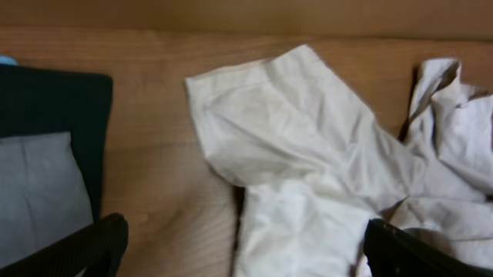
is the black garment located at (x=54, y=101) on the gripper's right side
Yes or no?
no
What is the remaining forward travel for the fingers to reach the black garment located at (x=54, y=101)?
8.3 inches
